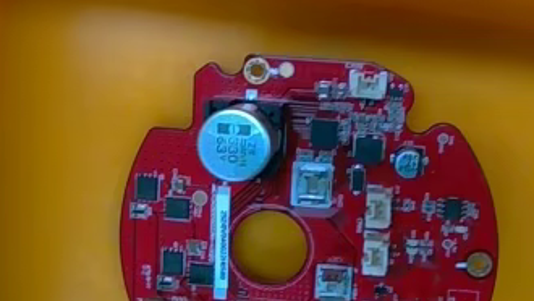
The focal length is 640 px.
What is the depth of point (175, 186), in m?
0.15
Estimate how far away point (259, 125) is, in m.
0.13
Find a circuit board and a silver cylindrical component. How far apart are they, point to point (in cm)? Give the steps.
Circuit board: at (403, 253), depth ≈ 15.1 cm
Silver cylindrical component: at (243, 141), depth ≈ 13.3 cm
Gap across the image ≈ 4.4 cm
Depth gap = 15.1 - 13.3 = 1.8 cm
Distance = √(gap across the image² + depth gap²) = √(4.4² + 1.8²) = 4.8 cm
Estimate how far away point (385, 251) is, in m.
0.14
